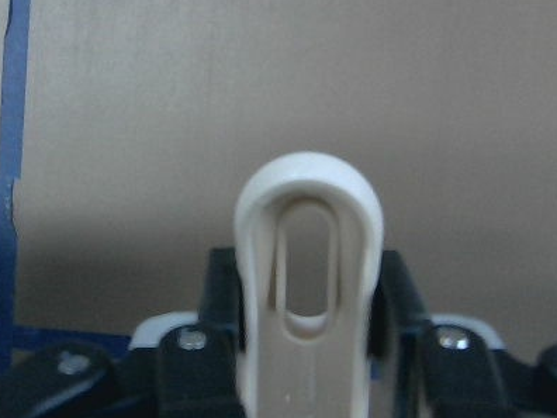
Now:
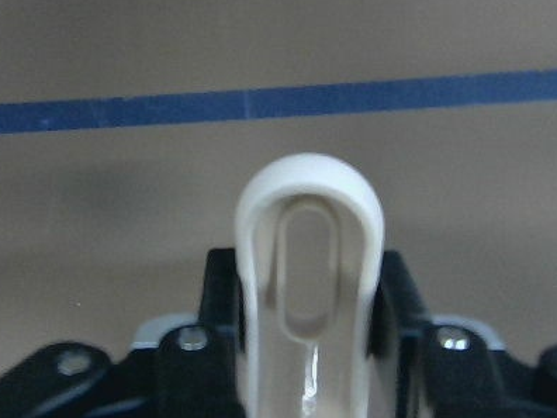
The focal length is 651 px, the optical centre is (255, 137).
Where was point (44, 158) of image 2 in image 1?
hidden
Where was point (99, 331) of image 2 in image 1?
out of view
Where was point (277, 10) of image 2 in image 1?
hidden
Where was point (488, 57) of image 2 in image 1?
hidden
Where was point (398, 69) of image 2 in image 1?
hidden
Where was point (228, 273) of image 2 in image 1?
on the gripper
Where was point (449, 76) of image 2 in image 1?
hidden
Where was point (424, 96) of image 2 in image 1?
hidden
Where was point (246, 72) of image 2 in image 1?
hidden
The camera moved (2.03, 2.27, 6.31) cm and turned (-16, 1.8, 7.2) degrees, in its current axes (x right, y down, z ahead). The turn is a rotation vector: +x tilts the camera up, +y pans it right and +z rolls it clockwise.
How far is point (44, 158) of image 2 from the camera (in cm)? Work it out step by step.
Match in image 1: hidden, so can't triangulate
Estimated depth ≈ 21.3 cm
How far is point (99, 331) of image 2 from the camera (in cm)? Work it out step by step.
Match in image 1: out of view, so can't triangulate
Estimated depth ≈ 22.9 cm
